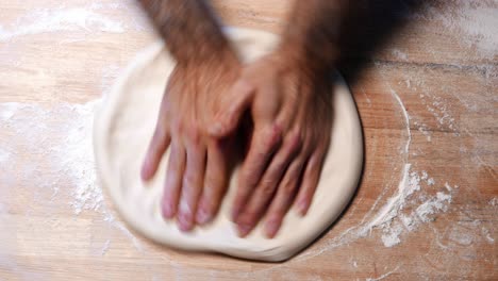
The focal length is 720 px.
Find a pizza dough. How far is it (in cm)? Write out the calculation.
Pixel: (217, 235)
Endpoints: (96, 133), (349, 197)
Apparent span = √((349 - 96)² + (197 - 133)²) = 261 px
Actual span ≈ 27.5 cm
Depth = focal length · actual span / apparent span = 720 · 27.5 / 261 = 75.9 cm
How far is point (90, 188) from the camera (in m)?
0.775
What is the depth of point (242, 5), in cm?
85.3
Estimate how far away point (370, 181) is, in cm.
79.2
